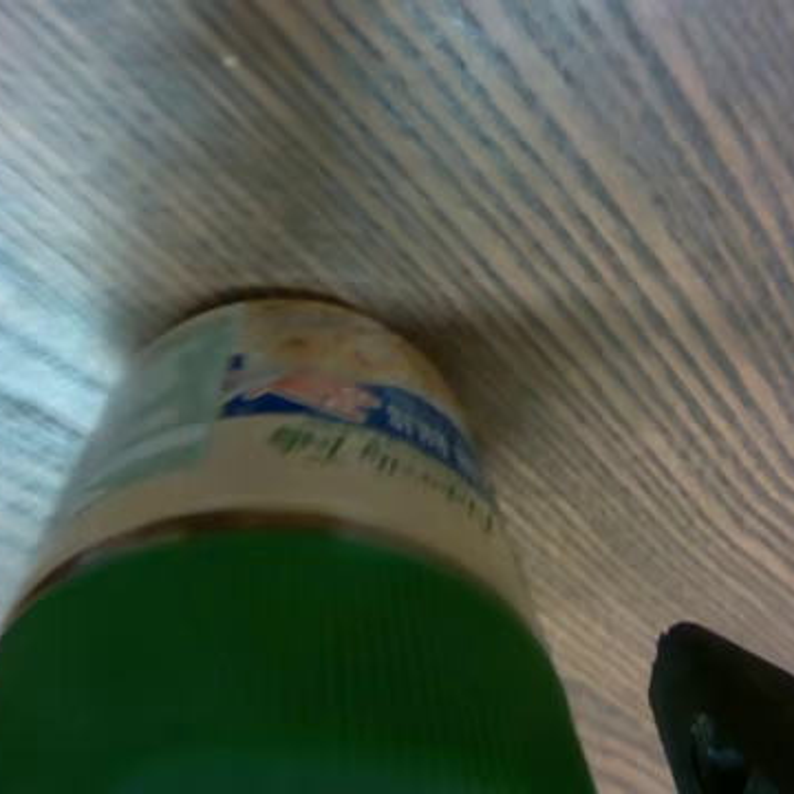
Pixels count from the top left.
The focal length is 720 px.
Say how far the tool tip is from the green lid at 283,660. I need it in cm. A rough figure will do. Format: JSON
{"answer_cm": 3}
